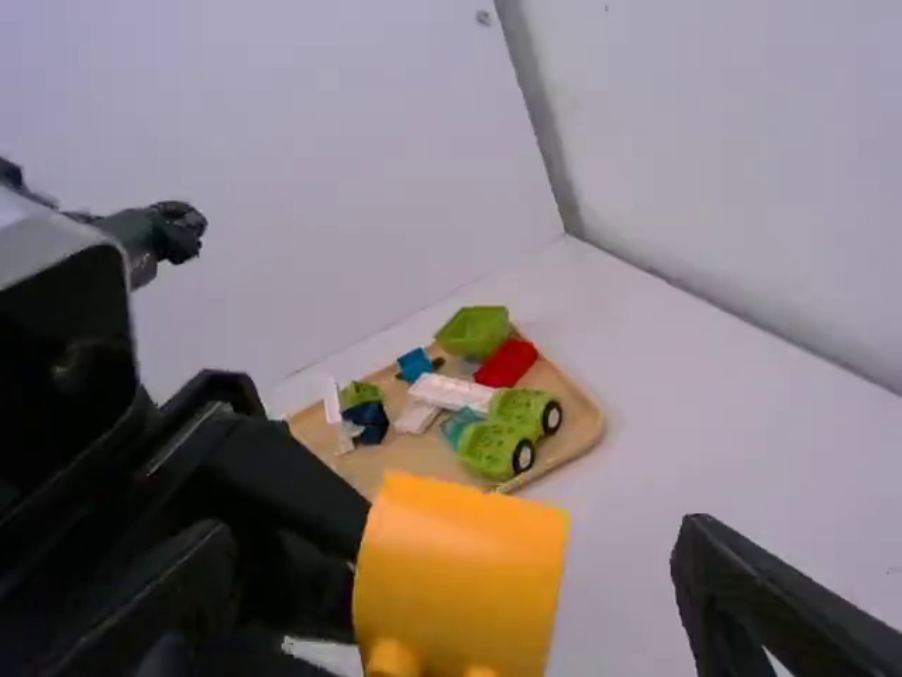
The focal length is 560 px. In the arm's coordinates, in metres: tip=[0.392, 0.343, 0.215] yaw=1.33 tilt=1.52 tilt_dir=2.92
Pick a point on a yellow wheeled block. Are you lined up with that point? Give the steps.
Yellow wheeled block: at (458, 563)
Going straight down, the gripper lands at: (456, 547)
Gap right in the picture ≈ 0.002 m
Gap up in the picture ≈ -0.009 m
Picture right, in the arm's axes = (cos(yaw), sin(yaw)) = (cos(1.33), sin(1.33)) = (0.238, 0.971)
Picture up, in the arm's axes = (-sin(yaw), cos(yaw)) = (-0.971, 0.238)
Move = gap right * picture right + gap up * picture up = 0.002 * (0.238, 0.971) + (-0.009) * (-0.971, 0.238) = (0.009, 0.000) m
Target = tip + move = (0.392, 0.343) + (0.009, 0.000) = (0.401, 0.343) m
Distance to move = sqrt(0.009^2 + 0.000^2) = 0.009 m
Lined up (within 0.02 m)? 0.009 < 0.02, so yes
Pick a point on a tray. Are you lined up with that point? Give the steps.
Tray: at (420, 454)
Going straight down, the gripper lands at: (456, 547)
Gap right in the picture ≈ -0.125 m
Gap up in the picture ≈ 0.340 m
Picture right, in the arm's axes = (cos(yaw), sin(yaw)) = (cos(1.33), sin(1.33)) = (0.238, 0.971)
Picture up, in the arm's axes = (-sin(yaw), cos(yaw)) = (-0.971, 0.238)
Move = gap right * picture right + gap up * picture up = -0.125 * (0.238, 0.971) + 0.340 * (-0.971, 0.238) = (-0.360, -0.040) m
Target = tip + move = (0.392, 0.343) + (-0.360, -0.040) = (0.032, 0.303) m
Distance to move = sqrt((-0.360)^2 + (-0.040)^2) = 0.362 m
Lined up (within 0.02 m)? 0.362 >= 0.02, so no
